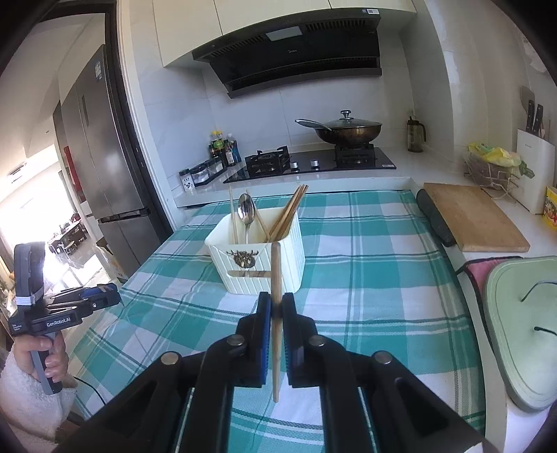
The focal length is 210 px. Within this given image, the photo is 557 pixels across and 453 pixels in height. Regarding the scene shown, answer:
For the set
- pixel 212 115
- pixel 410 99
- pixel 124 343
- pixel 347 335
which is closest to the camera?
pixel 347 335

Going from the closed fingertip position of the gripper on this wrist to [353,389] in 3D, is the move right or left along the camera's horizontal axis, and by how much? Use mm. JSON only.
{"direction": "right", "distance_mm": 23}

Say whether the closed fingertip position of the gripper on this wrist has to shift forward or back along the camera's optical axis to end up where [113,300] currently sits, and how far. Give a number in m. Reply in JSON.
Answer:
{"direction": "forward", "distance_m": 0.072}

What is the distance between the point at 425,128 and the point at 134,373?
55.19 inches

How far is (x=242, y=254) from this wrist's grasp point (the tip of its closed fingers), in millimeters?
231

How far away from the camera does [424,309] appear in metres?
0.284

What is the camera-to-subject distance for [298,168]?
86.7 cm

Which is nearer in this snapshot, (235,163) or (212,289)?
(212,289)

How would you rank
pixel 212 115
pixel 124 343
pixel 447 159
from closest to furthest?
pixel 124 343 < pixel 447 159 < pixel 212 115

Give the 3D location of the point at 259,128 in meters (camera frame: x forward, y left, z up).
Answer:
(1.198, 0.095, 0.702)

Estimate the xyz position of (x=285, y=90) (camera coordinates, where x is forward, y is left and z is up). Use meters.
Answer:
(1.021, -0.059, 0.876)

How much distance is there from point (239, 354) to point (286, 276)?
29.8 centimetres

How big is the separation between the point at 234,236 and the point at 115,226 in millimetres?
1268

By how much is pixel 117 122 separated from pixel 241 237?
90.5cm

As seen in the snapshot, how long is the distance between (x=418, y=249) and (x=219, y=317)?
0.446 m

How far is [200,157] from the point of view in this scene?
1.128m

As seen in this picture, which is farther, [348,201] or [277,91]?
[277,91]

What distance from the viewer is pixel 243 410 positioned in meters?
0.224

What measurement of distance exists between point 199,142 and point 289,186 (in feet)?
2.348

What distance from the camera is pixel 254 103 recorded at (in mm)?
1111

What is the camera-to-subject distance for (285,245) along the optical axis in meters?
0.338

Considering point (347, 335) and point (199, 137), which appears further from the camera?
point (199, 137)

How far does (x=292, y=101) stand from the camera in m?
1.054

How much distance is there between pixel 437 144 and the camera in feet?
2.240

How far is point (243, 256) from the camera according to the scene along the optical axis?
0.355m

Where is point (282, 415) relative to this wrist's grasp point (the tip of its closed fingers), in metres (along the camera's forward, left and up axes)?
(0.082, -0.008, -0.192)

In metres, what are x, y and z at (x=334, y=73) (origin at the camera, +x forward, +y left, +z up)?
(0.819, -0.303, 0.862)
